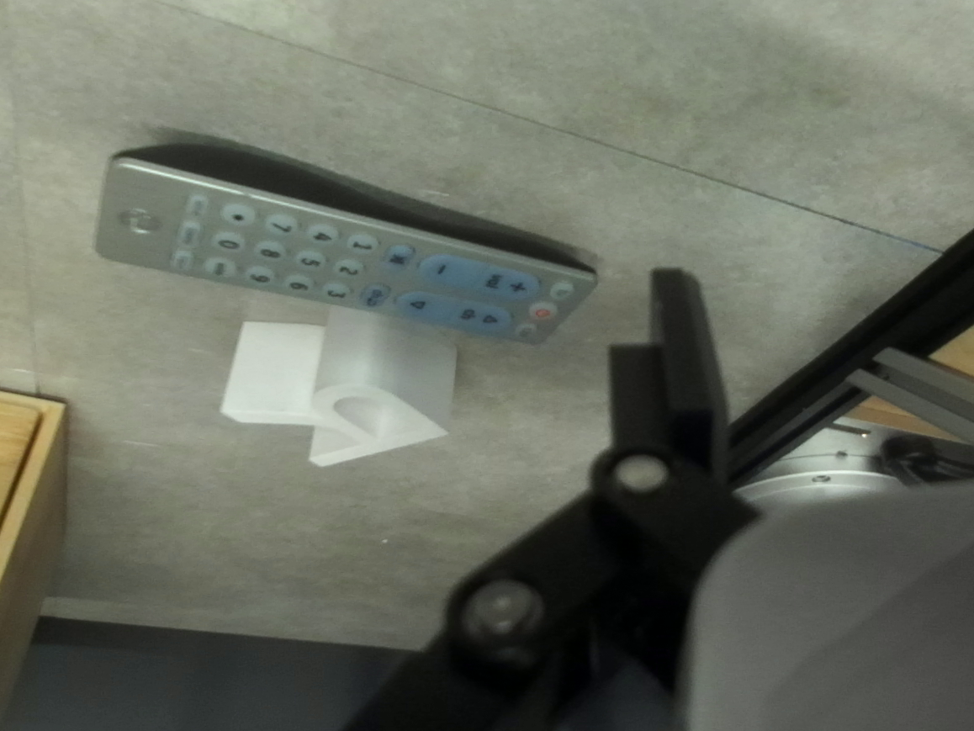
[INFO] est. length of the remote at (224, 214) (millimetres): 149
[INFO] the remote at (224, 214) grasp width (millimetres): 41
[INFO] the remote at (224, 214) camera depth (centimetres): 26.5
